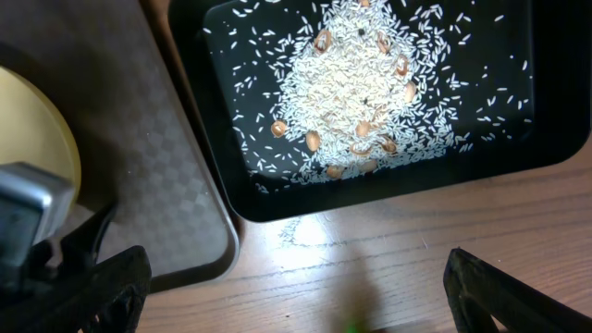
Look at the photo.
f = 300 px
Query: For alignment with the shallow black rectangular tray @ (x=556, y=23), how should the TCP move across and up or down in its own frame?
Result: Right: 18.5 cm, up: 7.5 cm.
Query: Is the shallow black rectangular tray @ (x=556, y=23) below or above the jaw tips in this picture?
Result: Above.
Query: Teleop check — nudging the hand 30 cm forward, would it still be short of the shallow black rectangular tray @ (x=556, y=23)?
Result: No.
